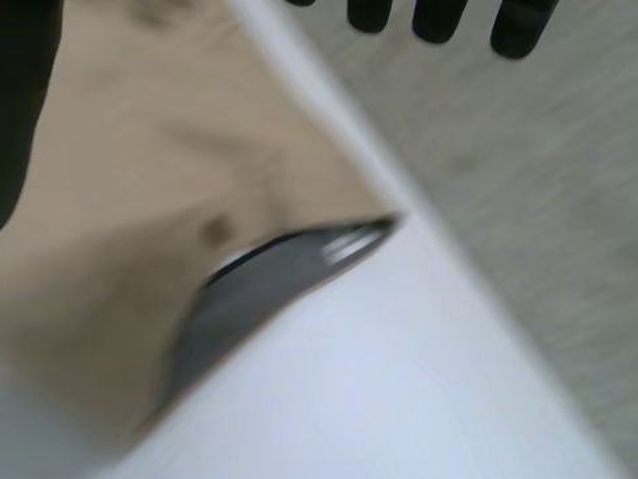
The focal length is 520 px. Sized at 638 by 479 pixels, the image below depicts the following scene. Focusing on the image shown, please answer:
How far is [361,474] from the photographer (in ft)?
1.104

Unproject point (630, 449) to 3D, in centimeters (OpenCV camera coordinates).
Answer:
(35.1, 23.6, 63.0)

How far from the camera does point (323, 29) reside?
27.32 inches

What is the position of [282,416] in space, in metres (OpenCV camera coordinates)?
(-0.022, 0.105, 0.315)

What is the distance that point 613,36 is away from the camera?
543mm

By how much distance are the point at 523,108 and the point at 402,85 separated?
14.7cm

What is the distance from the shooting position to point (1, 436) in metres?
0.204

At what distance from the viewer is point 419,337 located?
0.481 m

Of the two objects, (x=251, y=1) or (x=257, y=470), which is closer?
(x=257, y=470)

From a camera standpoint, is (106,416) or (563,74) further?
(563,74)

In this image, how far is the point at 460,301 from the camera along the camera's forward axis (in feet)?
1.942

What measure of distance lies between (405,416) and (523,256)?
1.039 ft

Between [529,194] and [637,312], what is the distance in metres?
0.167

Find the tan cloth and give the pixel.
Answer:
[137, 160]

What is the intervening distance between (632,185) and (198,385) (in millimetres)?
504

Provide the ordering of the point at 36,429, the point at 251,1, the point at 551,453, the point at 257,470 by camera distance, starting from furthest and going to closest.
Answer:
the point at 251,1 > the point at 551,453 > the point at 257,470 > the point at 36,429

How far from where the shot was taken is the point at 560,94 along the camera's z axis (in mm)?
578

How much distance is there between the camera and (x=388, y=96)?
67.3 centimetres
